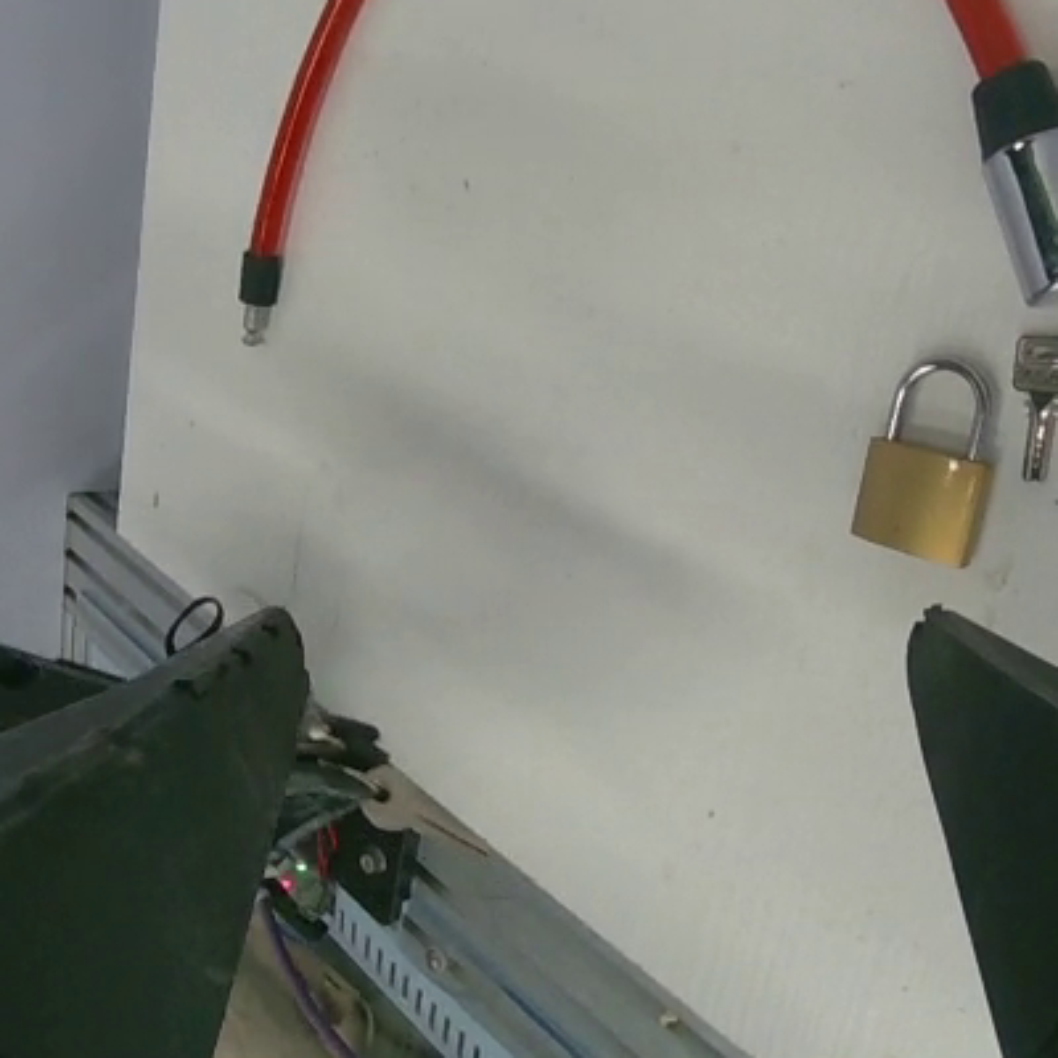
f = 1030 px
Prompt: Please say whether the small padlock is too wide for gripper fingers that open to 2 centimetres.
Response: yep

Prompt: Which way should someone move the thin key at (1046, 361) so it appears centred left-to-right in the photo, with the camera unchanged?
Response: left

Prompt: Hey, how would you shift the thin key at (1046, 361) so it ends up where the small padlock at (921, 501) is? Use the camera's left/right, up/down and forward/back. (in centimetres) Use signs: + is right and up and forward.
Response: [-2.9, -3.8, 1.7]

